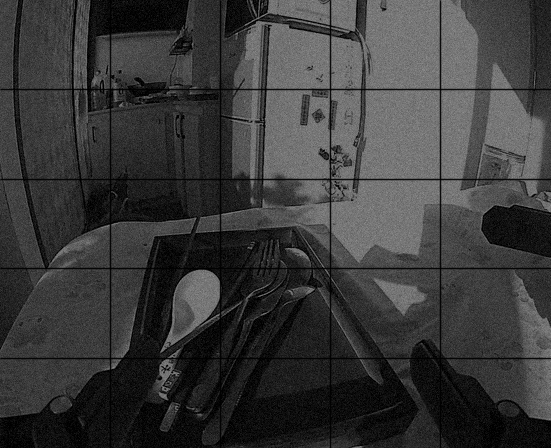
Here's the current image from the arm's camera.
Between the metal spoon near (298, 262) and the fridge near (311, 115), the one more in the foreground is the metal spoon.
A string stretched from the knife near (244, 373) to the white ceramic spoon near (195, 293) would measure 3.6 inches.
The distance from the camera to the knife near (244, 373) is 7.8 inches.
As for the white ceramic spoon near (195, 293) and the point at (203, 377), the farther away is the white ceramic spoon near (195, 293).
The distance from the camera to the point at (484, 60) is 34.0 inches.
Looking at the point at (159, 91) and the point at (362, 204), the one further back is the point at (159, 91).
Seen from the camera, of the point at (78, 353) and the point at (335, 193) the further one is the point at (335, 193).
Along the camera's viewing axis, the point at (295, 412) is 6.8 inches out.
